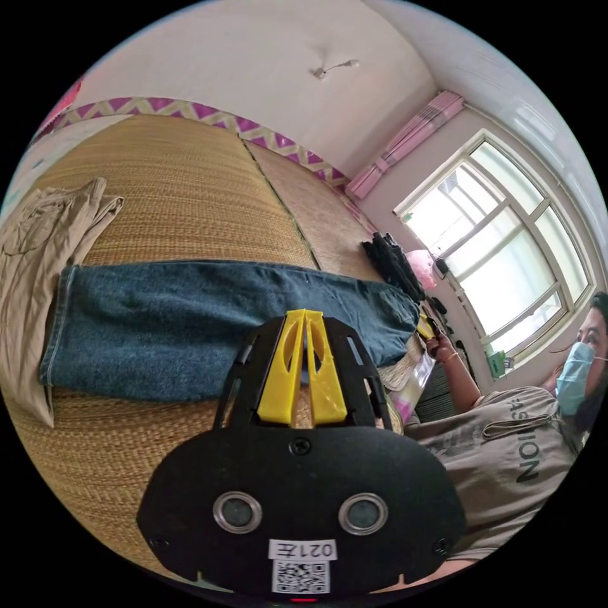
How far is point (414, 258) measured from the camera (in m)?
1.48

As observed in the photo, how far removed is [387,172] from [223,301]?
3.01m

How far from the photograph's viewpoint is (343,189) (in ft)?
8.42

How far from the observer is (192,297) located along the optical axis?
0.889 ft

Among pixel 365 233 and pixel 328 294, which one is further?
pixel 365 233

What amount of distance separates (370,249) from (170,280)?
110.7 cm

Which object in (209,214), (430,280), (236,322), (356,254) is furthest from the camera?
(430,280)

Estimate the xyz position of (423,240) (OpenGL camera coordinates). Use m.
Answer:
(1.617, 0.940, -2.034)

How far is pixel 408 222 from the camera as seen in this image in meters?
2.12

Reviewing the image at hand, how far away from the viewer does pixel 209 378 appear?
225mm

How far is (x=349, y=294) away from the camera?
620 mm

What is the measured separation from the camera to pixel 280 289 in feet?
1.32

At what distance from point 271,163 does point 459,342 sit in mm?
2638

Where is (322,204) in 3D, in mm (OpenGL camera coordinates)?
(120, 767, -1177)

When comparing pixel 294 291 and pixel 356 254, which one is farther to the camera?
pixel 356 254

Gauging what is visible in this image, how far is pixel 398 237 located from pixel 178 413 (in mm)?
2717

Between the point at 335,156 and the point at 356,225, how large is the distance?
1571 mm

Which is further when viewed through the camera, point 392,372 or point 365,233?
point 365,233

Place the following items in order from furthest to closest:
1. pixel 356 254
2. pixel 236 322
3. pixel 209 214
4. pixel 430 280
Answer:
pixel 430 280 > pixel 356 254 > pixel 209 214 > pixel 236 322

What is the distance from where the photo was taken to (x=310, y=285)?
493 millimetres

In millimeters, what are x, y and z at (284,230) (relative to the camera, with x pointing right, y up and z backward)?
(-78, 282, -603)

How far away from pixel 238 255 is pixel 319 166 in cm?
261.9

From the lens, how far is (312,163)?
2037mm
